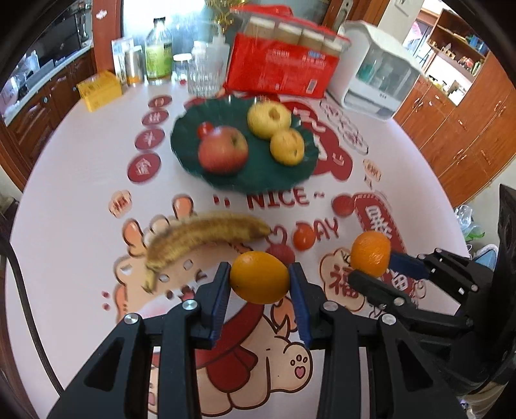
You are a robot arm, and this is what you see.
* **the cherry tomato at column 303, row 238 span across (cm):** 2.8
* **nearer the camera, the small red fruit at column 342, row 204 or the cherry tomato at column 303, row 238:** cherry tomato
